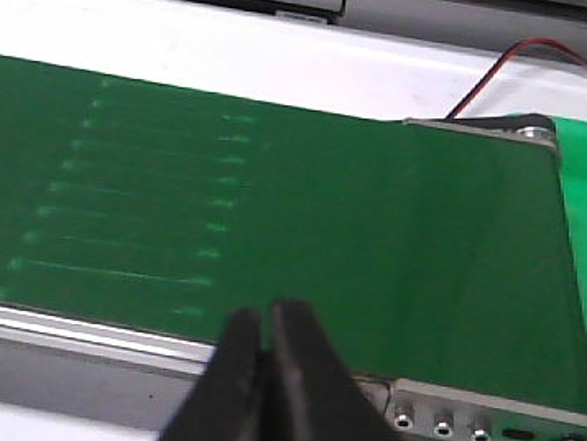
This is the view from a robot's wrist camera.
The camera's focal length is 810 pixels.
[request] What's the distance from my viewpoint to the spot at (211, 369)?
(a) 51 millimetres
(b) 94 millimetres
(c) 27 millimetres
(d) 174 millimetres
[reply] b
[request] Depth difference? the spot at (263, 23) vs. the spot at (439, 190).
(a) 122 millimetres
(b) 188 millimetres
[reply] b
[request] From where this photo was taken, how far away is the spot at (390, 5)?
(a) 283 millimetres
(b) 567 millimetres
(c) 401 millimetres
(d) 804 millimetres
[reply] b
